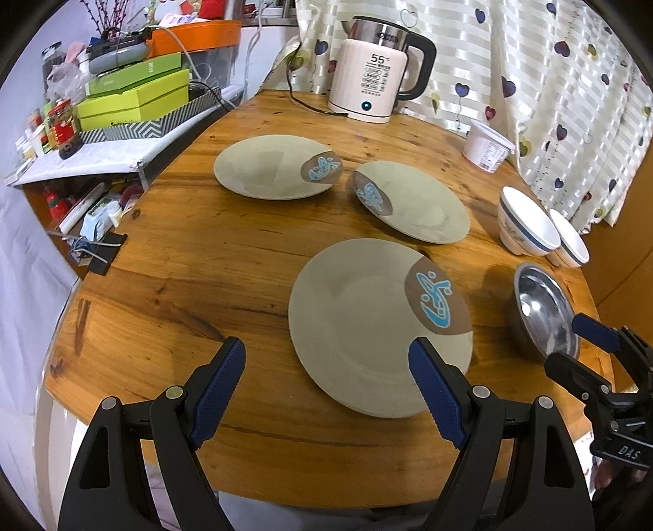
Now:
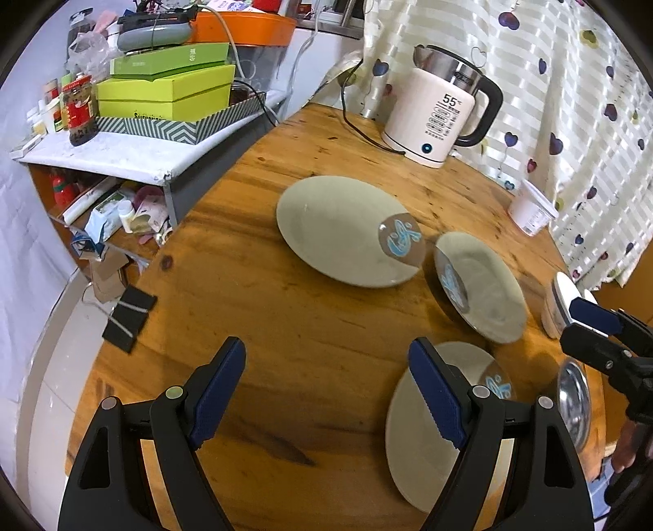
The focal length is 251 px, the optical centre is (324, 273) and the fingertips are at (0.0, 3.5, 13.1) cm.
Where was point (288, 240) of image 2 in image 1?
[222, 182]
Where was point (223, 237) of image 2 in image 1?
[176, 190]
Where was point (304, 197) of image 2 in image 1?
[237, 152]
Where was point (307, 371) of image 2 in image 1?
[227, 266]
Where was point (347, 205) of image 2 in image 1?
[274, 153]
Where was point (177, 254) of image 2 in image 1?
[143, 207]
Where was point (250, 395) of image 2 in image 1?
[180, 287]
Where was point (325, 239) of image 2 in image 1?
[252, 178]
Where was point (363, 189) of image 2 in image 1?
[291, 140]
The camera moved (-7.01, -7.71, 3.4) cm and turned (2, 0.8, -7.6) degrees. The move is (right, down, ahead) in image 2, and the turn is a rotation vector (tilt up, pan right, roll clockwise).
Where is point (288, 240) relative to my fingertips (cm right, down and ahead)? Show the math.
Match in image 1: (222, 182)
Lens distortion: too large to triangulate
Depth: about 20.1 cm
Right of the camera = (x - centre x) * depth / focal length = (288 - 324) * 20.1 / 251 = -2.9 cm
Down from the camera = (y - centre y) * depth / focal length = (240 - 273) * 20.1 / 251 = -2.6 cm
Offset = (right, down, depth) - fingertips = (-2.9, -2.6, 20.1) - (0.0, 3.5, 13.1) = (-2.9, -6.1, 7.0) cm
Would closing now pinch that exact spot? no
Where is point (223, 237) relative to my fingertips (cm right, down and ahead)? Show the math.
Match in image 1: (176, 190)
Lens distortion: too large to triangulate
Depth: about 21.1 cm
Right of the camera: about -9.1 cm
Down from the camera: about -3.3 cm
Offset = (right, down, depth) - fingertips = (-9.1, -3.3, 21.1) - (0.0, 3.5, 13.1) = (-9.1, -6.8, 8.0) cm
Would closing now pinch that exact spot? no
